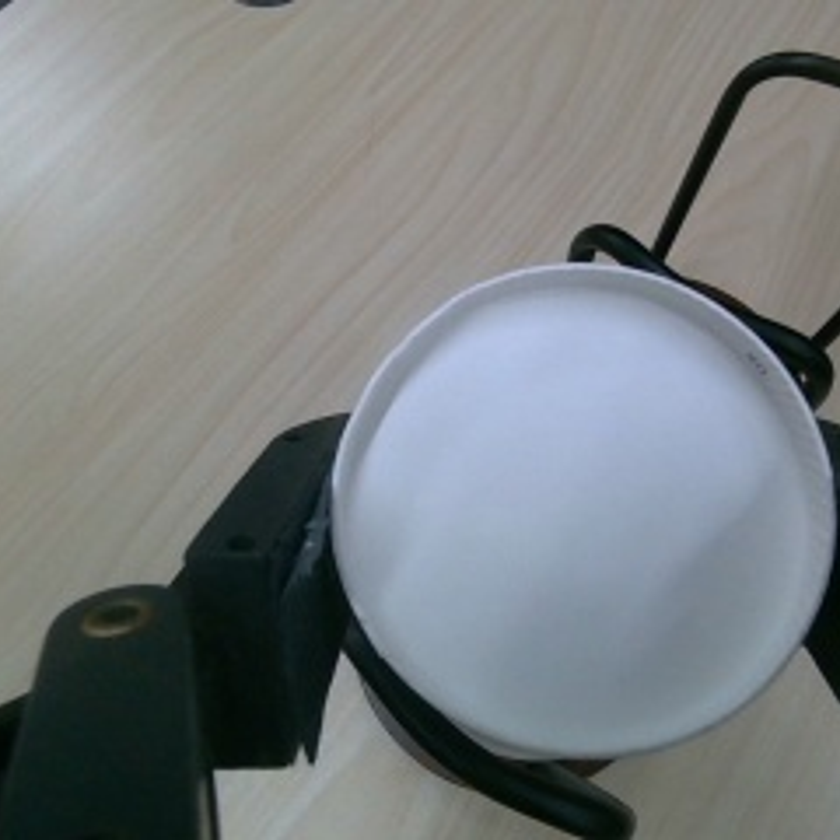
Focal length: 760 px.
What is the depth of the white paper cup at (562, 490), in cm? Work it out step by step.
Physical size ≈ 5.2 cm
Edge pixels: (408, 336), (760, 688)
Apparent size = √((760 − 408)² + (688 − 336)²) = 498 px
Distance = focal length × physical size / apparent size = 760 × 5.2 / 498 = 7.9 cm
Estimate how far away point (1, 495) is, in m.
0.270
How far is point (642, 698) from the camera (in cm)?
7.7
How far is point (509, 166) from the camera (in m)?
0.340
